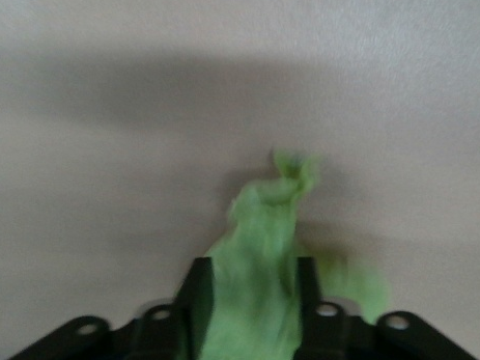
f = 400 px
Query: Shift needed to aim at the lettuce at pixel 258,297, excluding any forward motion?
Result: right 0.2 centimeters / down 1.2 centimeters
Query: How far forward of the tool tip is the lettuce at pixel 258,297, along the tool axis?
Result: 0.5 centimeters
